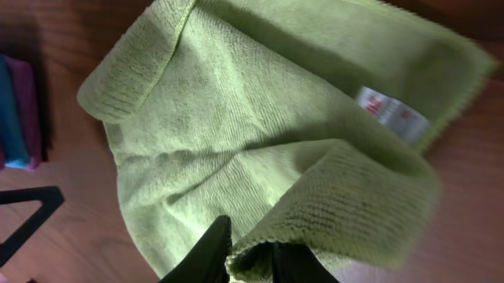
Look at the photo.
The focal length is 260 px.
State the lateral offset of the pink cloth located at (20, 67) with respect to the gripper tips. Use m. 0.257 metres to the left to line up with the pink cloth located at (20, 67).
State the lateral offset of the white tag with respect to the gripper tips. Use m. 0.073 metres to the right to line up with the white tag.
Where along the depth axis is the pink cloth located at (20, 67), counting from the camera in m? Somewhere near 0.281 metres.
Does the TCP fall short of the white tag after 0.08 metres along its heading? Return a boolean. false
